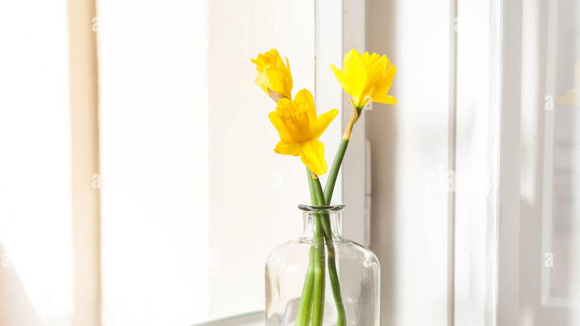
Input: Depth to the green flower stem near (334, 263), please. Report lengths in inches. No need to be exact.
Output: 41 in
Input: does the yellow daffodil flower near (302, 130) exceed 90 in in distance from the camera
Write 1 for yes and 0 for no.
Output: 0
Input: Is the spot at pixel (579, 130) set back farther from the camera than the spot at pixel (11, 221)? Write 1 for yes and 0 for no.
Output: 0
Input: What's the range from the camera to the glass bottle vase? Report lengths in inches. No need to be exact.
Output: 41 in
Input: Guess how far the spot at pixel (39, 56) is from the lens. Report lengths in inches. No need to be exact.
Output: 47 in
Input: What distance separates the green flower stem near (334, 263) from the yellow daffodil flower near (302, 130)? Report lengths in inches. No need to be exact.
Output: 5 in
